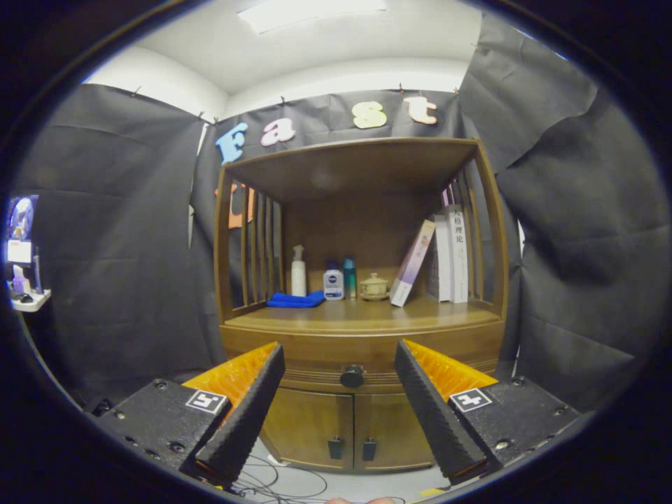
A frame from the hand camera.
Give me the depth of the point at (194,159). Report lengths in metres. around 1.16 metres
delta depth the point at (401,94) vs the wooden cabinet at pixel (359,308)? Report lengths in metres. around 0.59 metres
What is the distance between the camera and the drawer at pixel (308,348)? Report lengths in metres. around 0.36 metres
How far into the scene is the point at (223,262), counting from the camera? Report lengths in metres. around 0.44 metres
